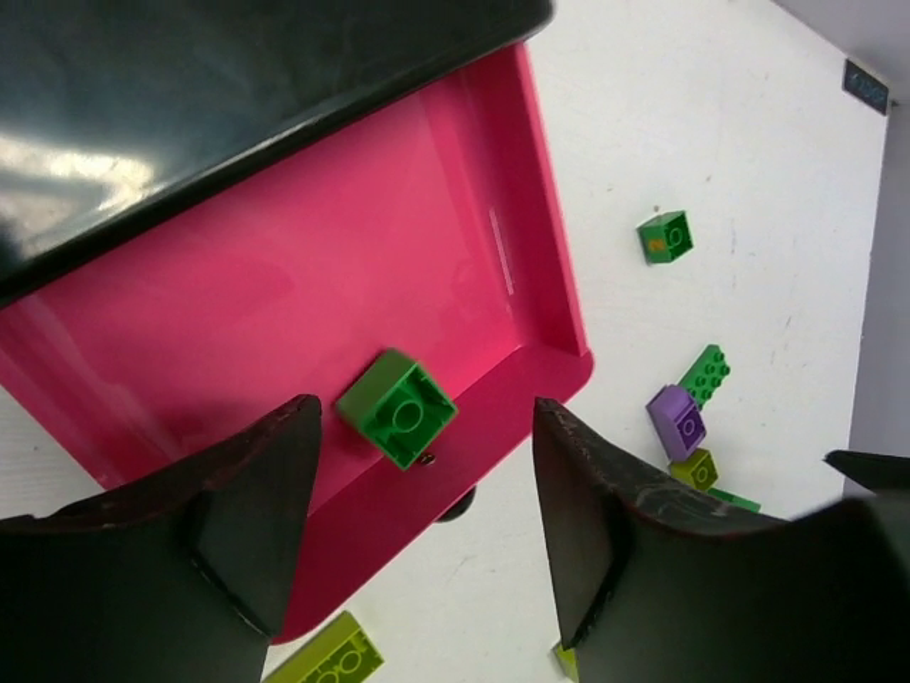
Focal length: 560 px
(1) To reach the dark green lego @ <664, 235> starting at the dark green studded plastic brick @ <395, 406>, which would be the wrong way to move in the image, left or right?
Solution: left
(2) With y pointing up, when moving the mouse from the dark green studded plastic brick @ <395, 406> to the dark green lego @ <664, 235>, is the vertical offset negative or positive?
Solution: positive
(3) Which would a vertical shutter slit moving right-to-left across the frame expose last, the dark green studded plastic brick @ <395, 406> or the dark green lego @ <664, 235>?
Solution: the dark green studded plastic brick
(4) Cutting a taut straight cable from the camera to each object, which object, the dark green studded plastic brick @ <395, 406> or the dark green lego @ <664, 235>, gets the shorter cable?
Solution: the dark green studded plastic brick
